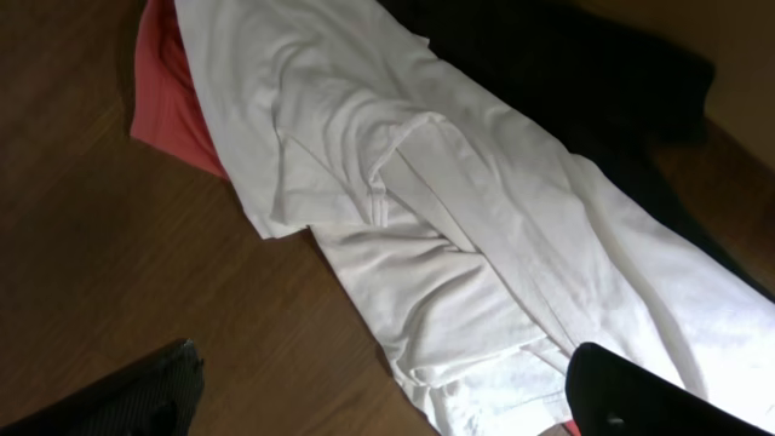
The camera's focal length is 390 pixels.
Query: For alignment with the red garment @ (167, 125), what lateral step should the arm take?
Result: 16.1 cm left
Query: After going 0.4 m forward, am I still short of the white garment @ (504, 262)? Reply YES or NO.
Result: NO
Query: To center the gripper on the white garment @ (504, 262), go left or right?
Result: right
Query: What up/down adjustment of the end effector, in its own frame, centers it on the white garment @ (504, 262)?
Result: 7.4 cm down
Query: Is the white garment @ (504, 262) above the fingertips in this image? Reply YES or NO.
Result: YES
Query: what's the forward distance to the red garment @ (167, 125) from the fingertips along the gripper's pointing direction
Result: approximately 21.7 cm
